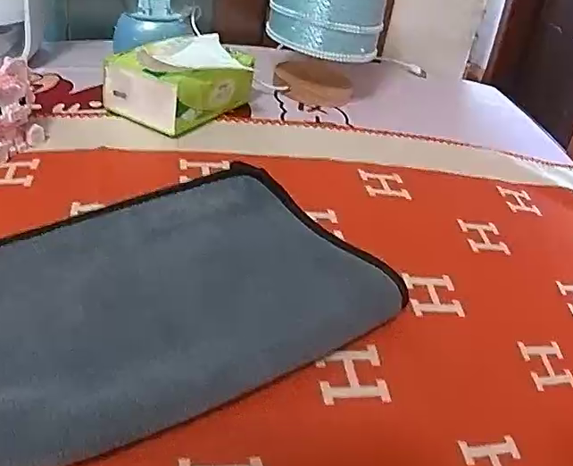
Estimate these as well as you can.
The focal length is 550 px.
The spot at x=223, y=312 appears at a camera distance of 13.3 inches.
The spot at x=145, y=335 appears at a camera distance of 12.3 inches.
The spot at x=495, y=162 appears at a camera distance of 25.4 inches.
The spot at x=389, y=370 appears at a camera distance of 13.8 inches.
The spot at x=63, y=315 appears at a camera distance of 12.3 inches.
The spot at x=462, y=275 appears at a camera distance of 17.7 inches.
